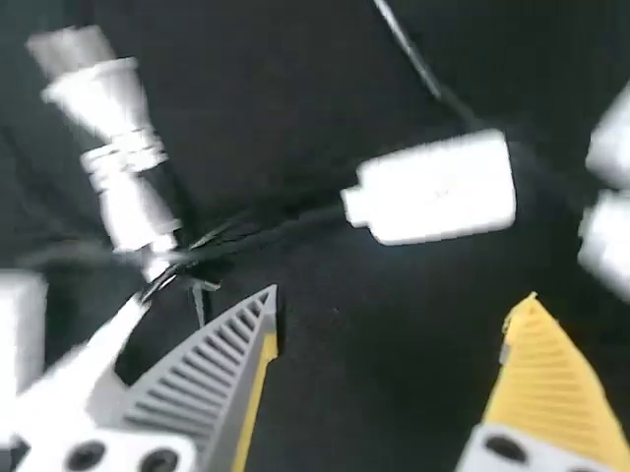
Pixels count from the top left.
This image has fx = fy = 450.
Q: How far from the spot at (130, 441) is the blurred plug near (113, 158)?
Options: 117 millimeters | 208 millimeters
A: 117 millimeters
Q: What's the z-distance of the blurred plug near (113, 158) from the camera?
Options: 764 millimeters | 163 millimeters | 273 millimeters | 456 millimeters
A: 163 millimeters
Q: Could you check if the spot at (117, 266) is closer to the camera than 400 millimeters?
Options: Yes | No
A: Yes
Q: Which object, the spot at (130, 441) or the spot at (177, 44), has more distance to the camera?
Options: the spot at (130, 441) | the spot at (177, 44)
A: the spot at (177, 44)
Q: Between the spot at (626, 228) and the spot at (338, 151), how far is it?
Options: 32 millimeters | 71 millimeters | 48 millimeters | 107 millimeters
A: 107 millimeters
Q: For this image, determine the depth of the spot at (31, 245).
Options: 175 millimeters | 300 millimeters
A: 175 millimeters
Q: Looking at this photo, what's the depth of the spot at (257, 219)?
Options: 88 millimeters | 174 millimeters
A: 174 millimeters
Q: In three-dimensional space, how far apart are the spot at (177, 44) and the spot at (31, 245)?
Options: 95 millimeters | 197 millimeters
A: 95 millimeters
